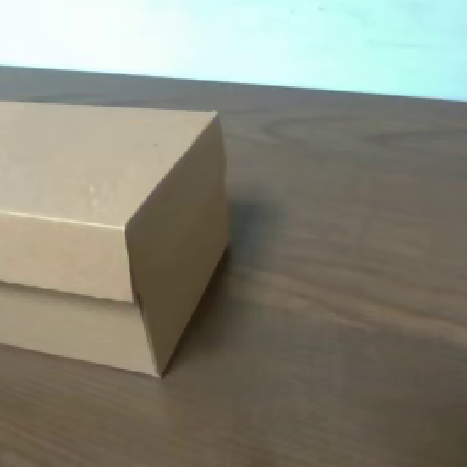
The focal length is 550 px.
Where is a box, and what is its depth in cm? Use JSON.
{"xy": [29, 215], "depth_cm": 25.0}
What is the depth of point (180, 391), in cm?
30.1
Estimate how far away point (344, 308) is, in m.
0.340
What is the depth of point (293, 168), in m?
0.476
